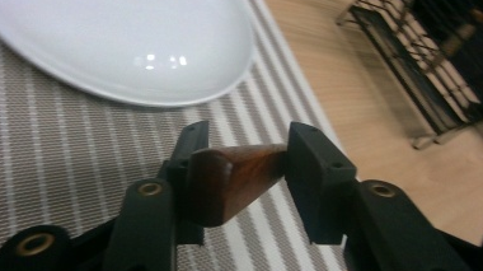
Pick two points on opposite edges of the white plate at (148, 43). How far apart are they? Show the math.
Physical span ≈ 17.1 cm
Edges: (9, 45), (253, 45)
Span in the image = 253 - 9 = 244 px
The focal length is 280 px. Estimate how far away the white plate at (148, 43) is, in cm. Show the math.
Depth = focal length * physical span / span in the image = 280 * 17.1 / 244 = 19.6 cm
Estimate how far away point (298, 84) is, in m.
0.278
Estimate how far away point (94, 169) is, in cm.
15.0
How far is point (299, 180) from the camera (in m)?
0.092
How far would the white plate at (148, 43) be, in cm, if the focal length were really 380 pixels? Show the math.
Depth = focal length * physical span / span in the image = 380 * 17.1 / 244 = 26.6 cm
